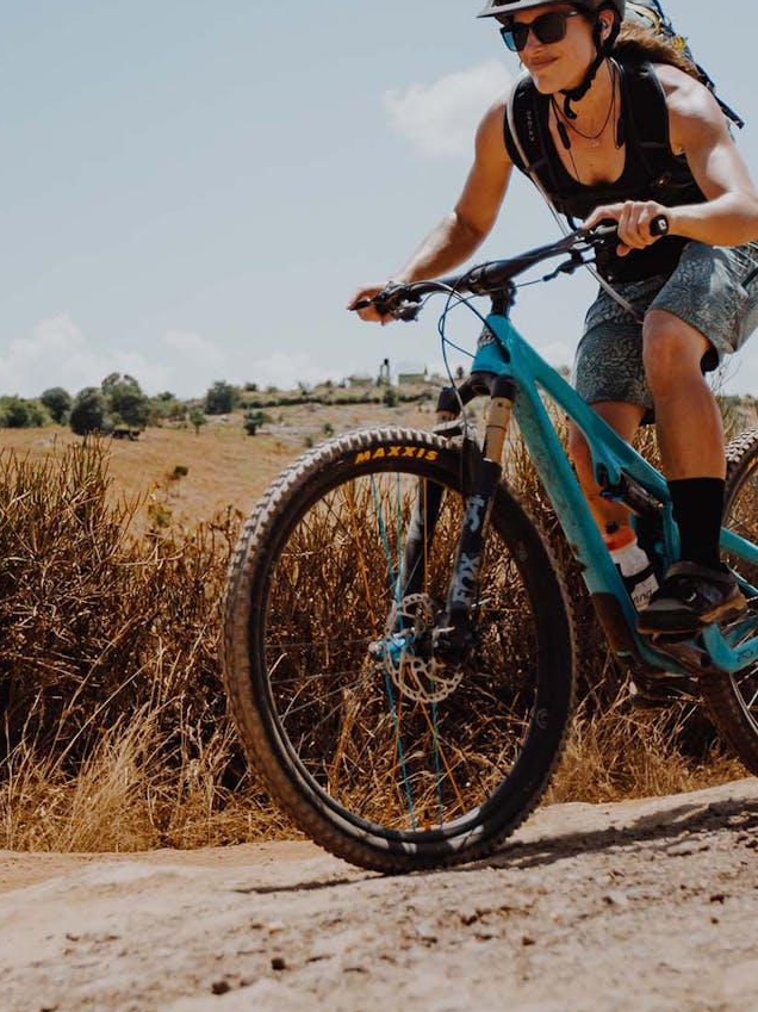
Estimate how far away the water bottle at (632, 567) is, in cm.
418.8
